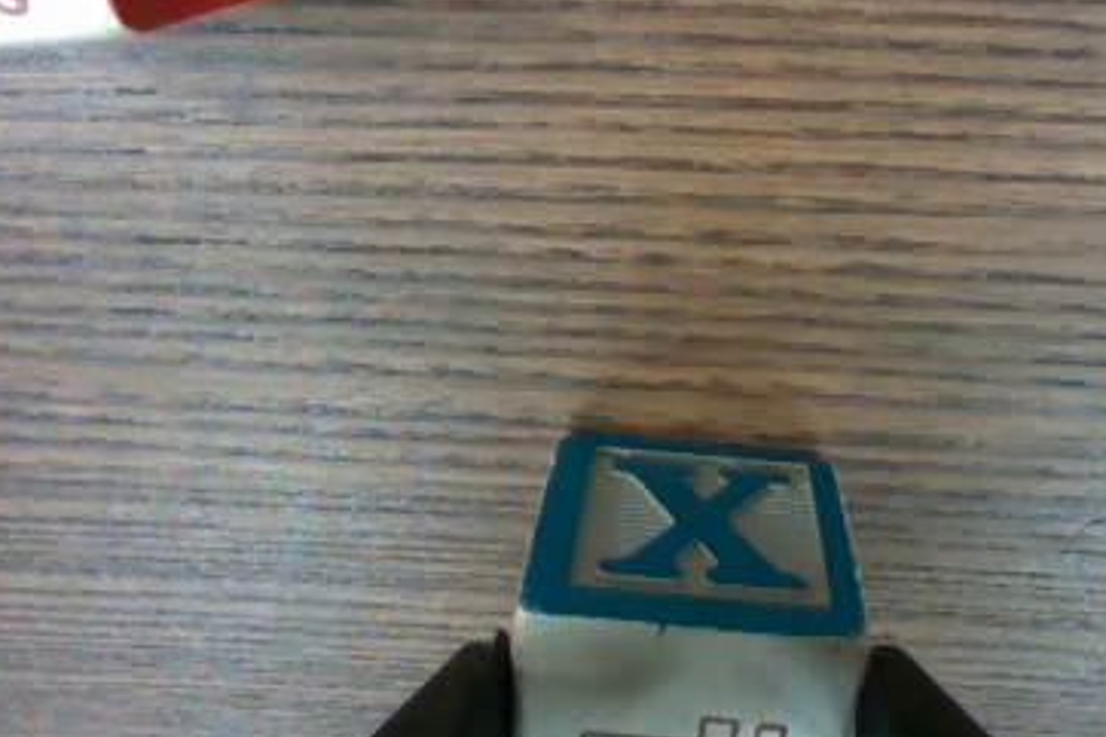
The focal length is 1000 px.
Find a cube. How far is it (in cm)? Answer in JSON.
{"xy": [688, 607], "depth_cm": 8.6}
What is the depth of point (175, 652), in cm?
12.3
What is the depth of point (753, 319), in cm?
10.2
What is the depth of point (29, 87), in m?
0.094
